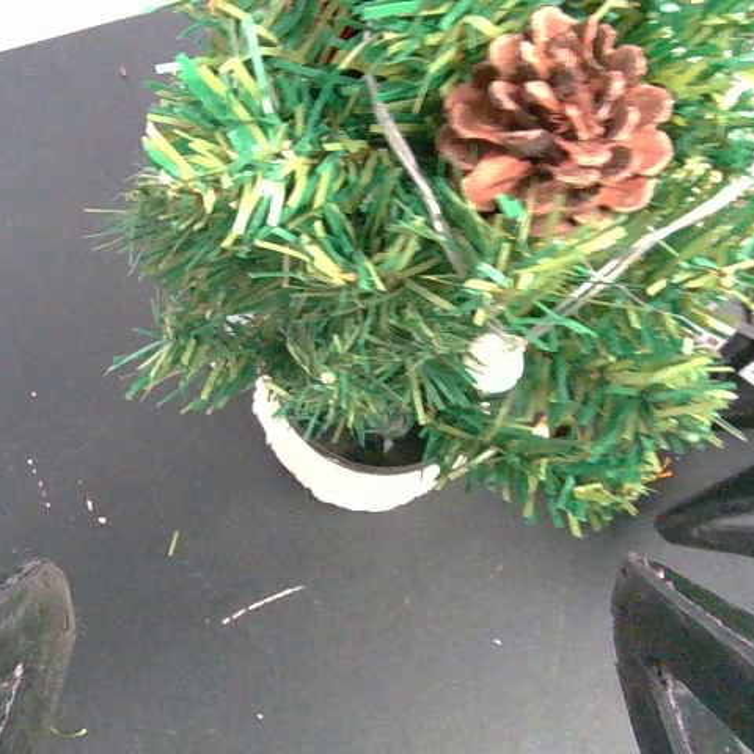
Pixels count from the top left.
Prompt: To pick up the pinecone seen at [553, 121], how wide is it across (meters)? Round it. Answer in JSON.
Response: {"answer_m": 0.04}

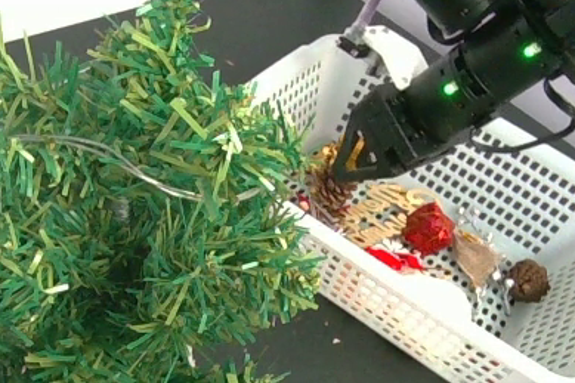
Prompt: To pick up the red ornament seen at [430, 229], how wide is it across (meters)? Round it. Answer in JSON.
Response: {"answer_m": 0.04}

